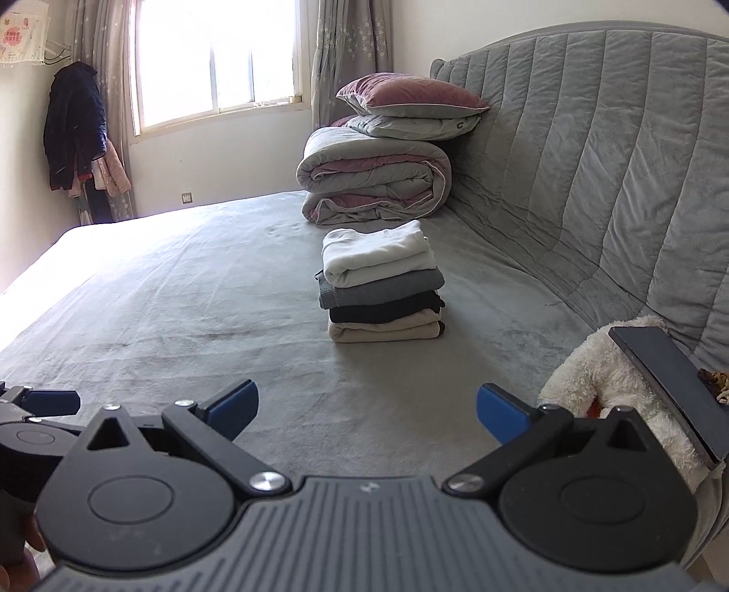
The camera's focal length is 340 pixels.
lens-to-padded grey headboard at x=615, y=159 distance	503mm.
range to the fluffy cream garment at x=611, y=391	358mm.
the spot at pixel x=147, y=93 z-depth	1931mm.
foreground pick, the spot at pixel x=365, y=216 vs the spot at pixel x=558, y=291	The spot at pixel x=558, y=291.
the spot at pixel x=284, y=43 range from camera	2042mm.
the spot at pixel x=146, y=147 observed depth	2071mm.
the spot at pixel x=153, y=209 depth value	2324mm.
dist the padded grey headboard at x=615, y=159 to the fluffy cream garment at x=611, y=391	470mm.
